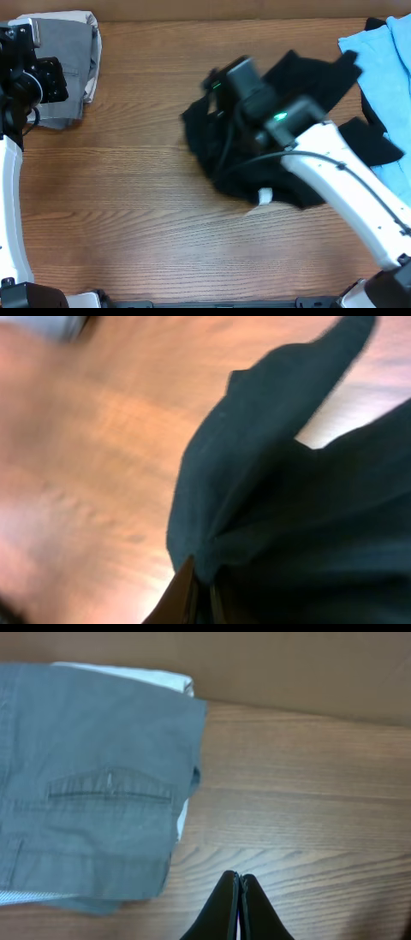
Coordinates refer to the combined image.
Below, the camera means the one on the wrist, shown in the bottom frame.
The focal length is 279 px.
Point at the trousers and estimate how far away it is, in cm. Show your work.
Position in the image: (78, 778)
Endpoints: (77, 908), (86, 670)
Apparent size = √((86 − 77)² + (908 − 670)²) = 238 px
Physical size ≈ 26.2 cm
Distance from the camera = focal length × physical size / apparent size = 279 × 26.2 / 238 = 30.7 cm
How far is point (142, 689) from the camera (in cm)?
32.7
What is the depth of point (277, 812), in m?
0.419
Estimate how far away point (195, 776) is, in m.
0.355
